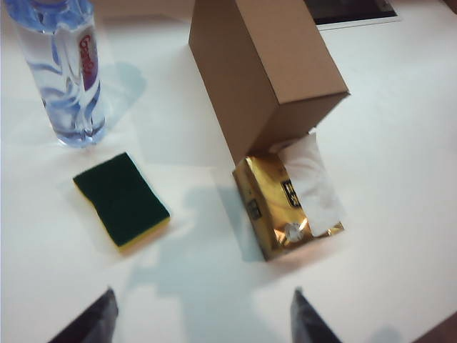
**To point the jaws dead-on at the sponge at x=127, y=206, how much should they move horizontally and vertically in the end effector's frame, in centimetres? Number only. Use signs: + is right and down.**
(-12.1, 14.4)

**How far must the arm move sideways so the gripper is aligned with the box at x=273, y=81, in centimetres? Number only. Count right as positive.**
4.7

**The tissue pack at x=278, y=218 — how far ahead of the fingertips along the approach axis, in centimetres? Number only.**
26.1

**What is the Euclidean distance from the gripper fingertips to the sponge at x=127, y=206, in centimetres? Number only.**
31.5

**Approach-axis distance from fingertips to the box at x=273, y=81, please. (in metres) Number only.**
0.270

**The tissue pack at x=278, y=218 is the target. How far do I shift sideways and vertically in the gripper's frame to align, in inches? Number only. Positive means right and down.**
(2.4, 6.5)

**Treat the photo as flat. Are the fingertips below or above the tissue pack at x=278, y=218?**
below

